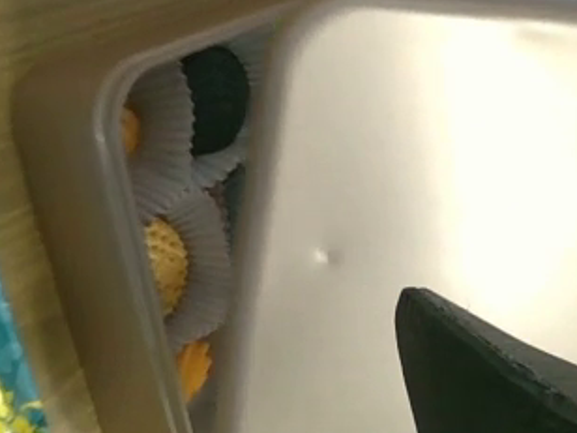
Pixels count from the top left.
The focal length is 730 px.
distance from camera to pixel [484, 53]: 17.8cm
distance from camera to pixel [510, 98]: 18.5cm
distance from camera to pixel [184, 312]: 31.1cm
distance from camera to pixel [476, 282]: 20.4cm
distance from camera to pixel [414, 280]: 19.9cm
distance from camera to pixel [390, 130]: 18.0cm
